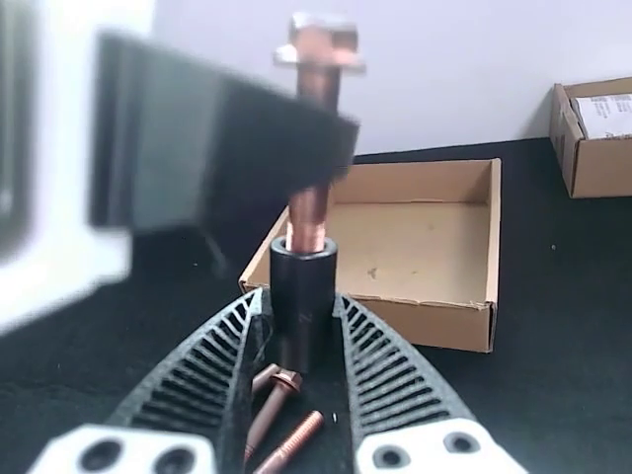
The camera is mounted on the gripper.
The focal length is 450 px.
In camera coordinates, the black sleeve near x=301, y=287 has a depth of 122mm.
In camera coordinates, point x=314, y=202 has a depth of 117mm.
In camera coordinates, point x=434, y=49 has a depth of 417mm.
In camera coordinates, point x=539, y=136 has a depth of 441mm.
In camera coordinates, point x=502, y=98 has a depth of 428mm.
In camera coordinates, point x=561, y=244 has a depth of 317mm.
